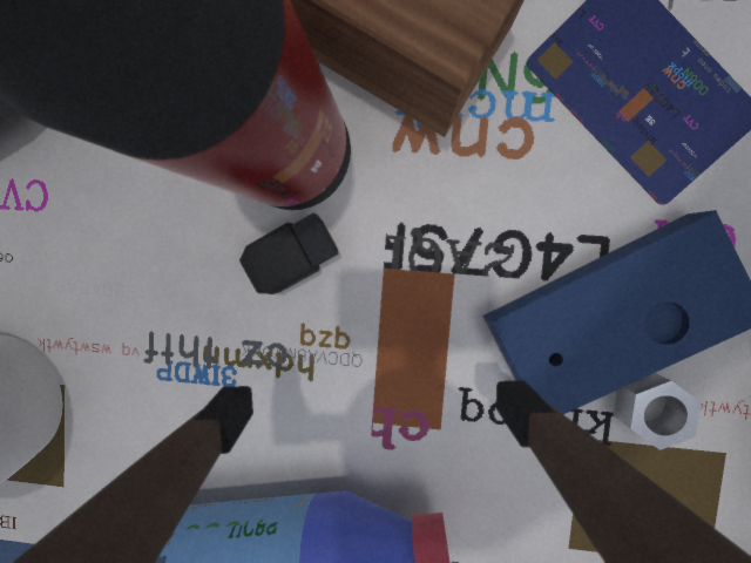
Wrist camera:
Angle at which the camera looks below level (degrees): 84 deg
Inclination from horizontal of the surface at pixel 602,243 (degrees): 0 deg
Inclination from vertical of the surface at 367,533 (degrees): 22 deg
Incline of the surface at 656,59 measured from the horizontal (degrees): 0 deg
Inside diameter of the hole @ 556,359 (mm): 6 millimeters
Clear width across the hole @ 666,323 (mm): 17 millimeters
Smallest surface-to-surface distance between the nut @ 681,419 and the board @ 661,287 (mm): 6 millimeters
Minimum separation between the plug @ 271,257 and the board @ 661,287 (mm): 70 millimeters
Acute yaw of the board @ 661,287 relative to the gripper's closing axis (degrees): 27 deg
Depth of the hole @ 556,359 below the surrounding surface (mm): 10 millimeters
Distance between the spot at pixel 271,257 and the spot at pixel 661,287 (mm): 158 millimeters
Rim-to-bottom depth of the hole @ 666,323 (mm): 4 millimeters
